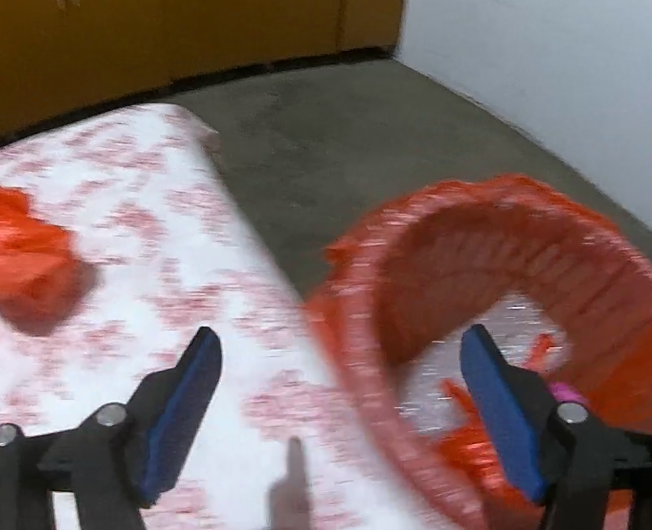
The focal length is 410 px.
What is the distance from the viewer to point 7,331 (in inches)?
7.73

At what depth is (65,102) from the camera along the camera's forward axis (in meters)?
1.267

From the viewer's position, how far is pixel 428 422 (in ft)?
0.988

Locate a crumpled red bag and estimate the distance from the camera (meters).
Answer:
[15,250], 0.181 meters

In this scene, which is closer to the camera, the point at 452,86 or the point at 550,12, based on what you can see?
the point at 550,12

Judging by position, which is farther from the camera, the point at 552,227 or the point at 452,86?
the point at 452,86

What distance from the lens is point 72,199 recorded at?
283mm

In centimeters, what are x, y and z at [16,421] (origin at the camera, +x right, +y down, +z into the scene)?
(-16.7, 8.8, 16.0)

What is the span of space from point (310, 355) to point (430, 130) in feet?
4.535

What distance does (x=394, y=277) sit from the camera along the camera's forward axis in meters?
0.268

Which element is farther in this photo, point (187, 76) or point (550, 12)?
point (187, 76)

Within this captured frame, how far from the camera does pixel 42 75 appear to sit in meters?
1.141

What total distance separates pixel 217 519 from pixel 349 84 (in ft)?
5.814

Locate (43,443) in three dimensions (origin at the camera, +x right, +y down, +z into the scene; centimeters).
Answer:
(-6.1, 4.0, 6.6)

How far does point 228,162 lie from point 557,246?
106.3cm

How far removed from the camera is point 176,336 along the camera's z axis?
21.0 cm

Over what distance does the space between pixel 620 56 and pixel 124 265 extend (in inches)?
58.32

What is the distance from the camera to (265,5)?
1.425 meters
